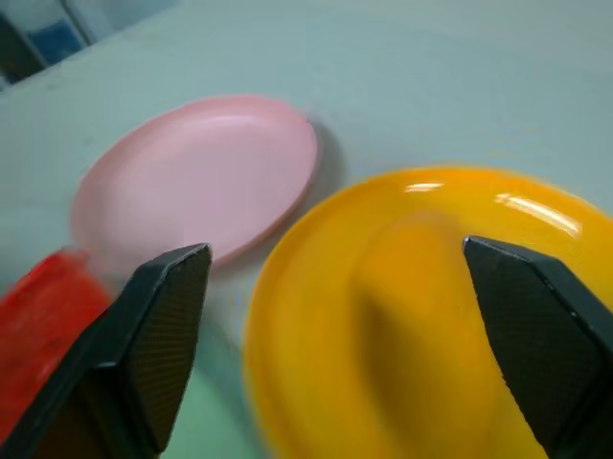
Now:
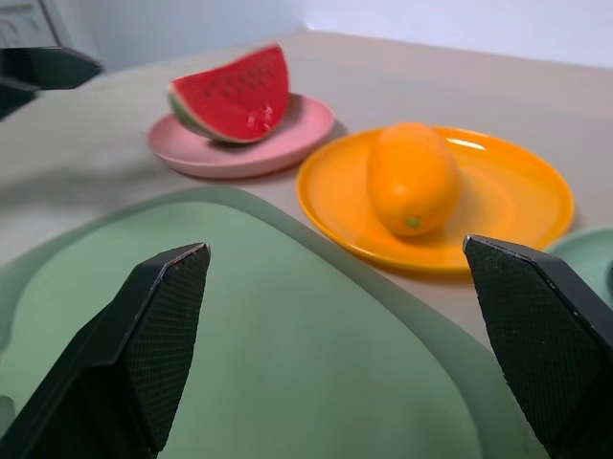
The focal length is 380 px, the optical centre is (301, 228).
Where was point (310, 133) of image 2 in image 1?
[294, 168]
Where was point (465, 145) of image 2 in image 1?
[523, 200]
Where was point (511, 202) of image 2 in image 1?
hidden
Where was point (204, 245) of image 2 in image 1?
on the gripper
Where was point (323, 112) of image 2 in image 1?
[311, 130]
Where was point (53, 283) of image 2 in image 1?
out of view
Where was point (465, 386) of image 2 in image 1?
out of view
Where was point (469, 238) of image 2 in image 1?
on the gripper
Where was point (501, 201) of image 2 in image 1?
hidden
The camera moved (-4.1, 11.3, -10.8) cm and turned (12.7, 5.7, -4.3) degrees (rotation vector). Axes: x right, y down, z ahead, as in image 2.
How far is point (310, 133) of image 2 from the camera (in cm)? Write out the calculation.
In image 1: (294, 168)
Lens distortion: small
Without the rotation = (294, 168) rotated by (-12.7, -5.7, 4.3) degrees = (257, 251)
Shift in y = 251 − 133 = 118 px
Pixels from centre = 251 − 228 = 23 px
Depth = (focal length × move down − pixels from centre × move ahead) ÷ shift = (380 × 11.3 − 23 × (-10.8)) ÷ 118 = (4294 − (-248.4)) ÷ 118 = 4542.4 ÷ 118 = 38.5 cm
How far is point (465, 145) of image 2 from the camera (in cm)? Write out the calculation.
In image 1: (523, 200)
Lens distortion: small
Without the rotation = (523, 200) rotated by (-12.7, -5.7, 4.3) degrees = (476, 299)
Shift in y = 299 − 145 = 154 px
Pixels from centre = 299 − 228 = 71 px
Depth = (focal length × move down − pixels from centre × move ahead) ÷ shift = (380 × 11.3 − 71 × (-10.8)) ÷ 154 = (4294 − (-766.8)) ÷ 154 = 5060.8 ÷ 154 = 32.9 cm
